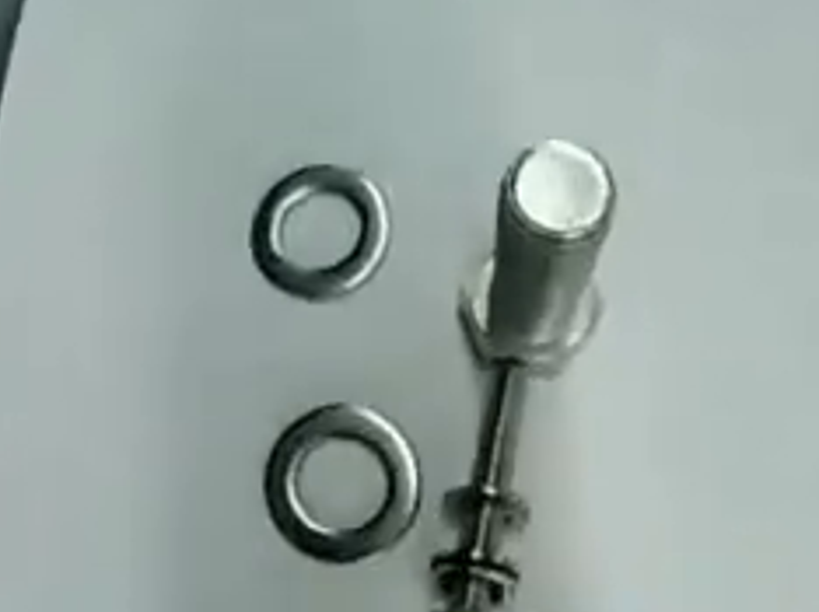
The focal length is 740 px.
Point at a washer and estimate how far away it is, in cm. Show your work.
Position in the image: (344, 424)
Edges: (343, 403), (343, 561)
Span in the image = 561 − 403 = 158 px
True span ≈ 3.7 cm
Depth = focal length × true span ÷ span in the image = 740 × 3.7 ÷ 158 = 17.3 cm
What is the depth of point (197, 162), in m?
0.196
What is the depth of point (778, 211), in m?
0.193
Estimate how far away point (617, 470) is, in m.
0.171
